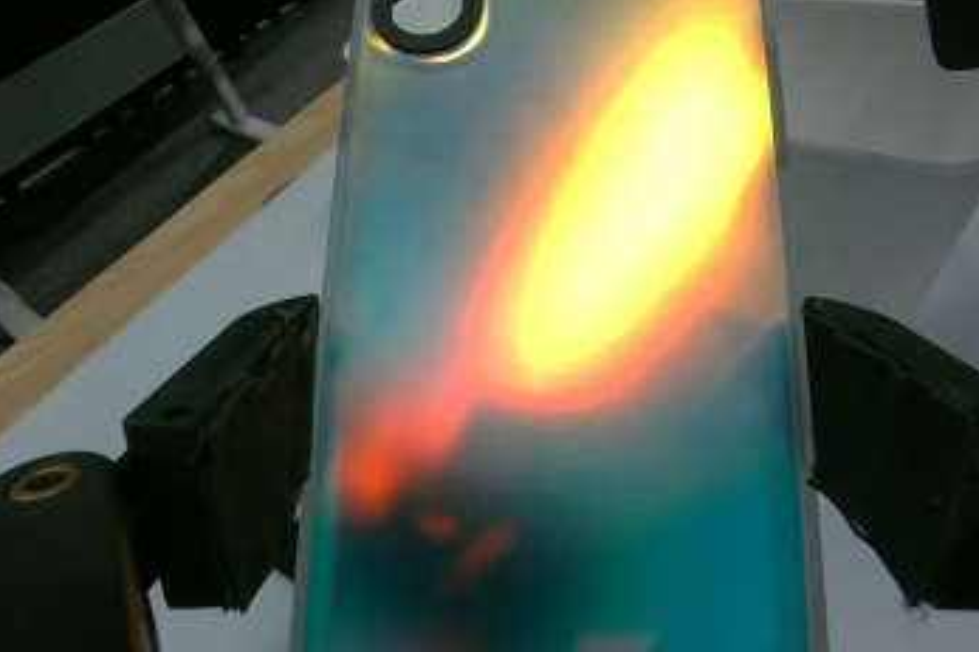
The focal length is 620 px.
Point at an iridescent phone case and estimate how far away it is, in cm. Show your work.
Position in the image: (554, 489)
Endpoints: (325, 313), (785, 313)
Size in pixels = 785 - 325 = 460 px
Real size ≈ 6.3 cm
Distance from the camera = focal length × real size / size in pixels = 620 × 6.3 / 460 = 8.5 cm
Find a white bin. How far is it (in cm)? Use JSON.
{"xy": [904, 128], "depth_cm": 26.0}
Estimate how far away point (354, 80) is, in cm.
9.4
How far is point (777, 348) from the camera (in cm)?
8.3
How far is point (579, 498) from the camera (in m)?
0.079
